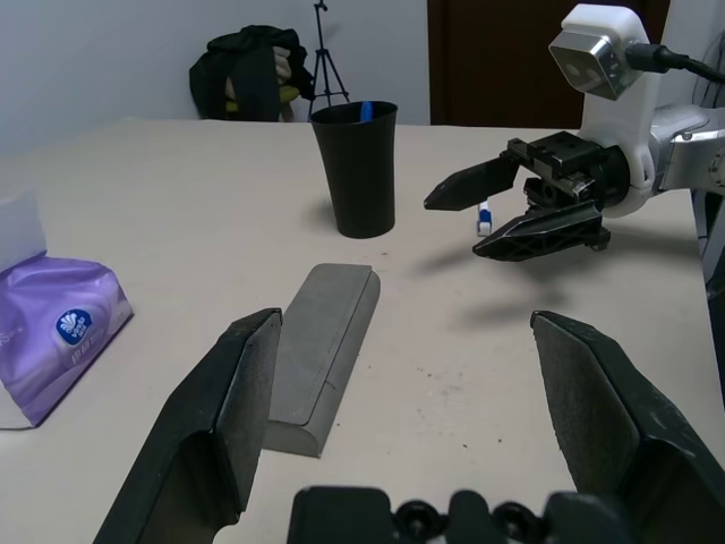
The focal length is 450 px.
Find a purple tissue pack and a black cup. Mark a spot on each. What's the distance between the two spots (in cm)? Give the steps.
Purple tissue pack: at (64, 306), depth ≈ 30.2 cm
Black cup: at (356, 147), depth ≈ 37.8 cm
Gap in the image plane ≈ 23.8 cm
Depth gap = 37.8 - 30.2 = 7.6 cm
Straight-line distance = √(gap in the image plane² + depth gap²) = √(23.8² + 7.6²) = 25.0 cm
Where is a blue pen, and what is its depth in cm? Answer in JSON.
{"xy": [366, 110], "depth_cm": 42.3}
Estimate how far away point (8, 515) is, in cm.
22.6
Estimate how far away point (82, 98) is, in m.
1.411
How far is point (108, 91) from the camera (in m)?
1.475
